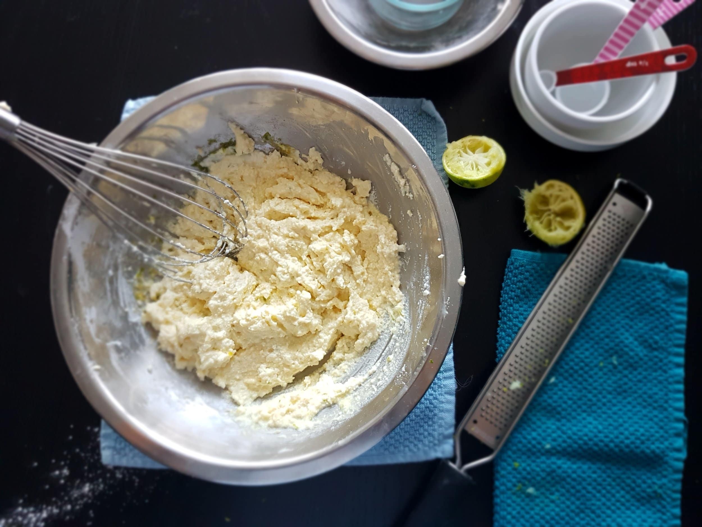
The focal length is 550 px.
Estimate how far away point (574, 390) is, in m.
0.45
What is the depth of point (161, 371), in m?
0.40
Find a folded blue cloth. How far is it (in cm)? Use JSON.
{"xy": [437, 398], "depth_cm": 41.5}
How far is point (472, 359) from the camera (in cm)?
44.1
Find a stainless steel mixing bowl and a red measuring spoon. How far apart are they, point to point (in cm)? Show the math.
Stainless steel mixing bowl: pixel (203, 406), depth ≈ 40.0 cm
Red measuring spoon: pixel (629, 67), depth ≈ 40.4 cm
Gap in the image plane ≈ 39.8 cm
Depth gap = 40.4 - 40.0 = 0.4 cm
Straight-line distance = sqrt(gap in the image plane^2 + depth gap^2) = sqrt(39.8^2 + 0.4^2) = 39.8 cm
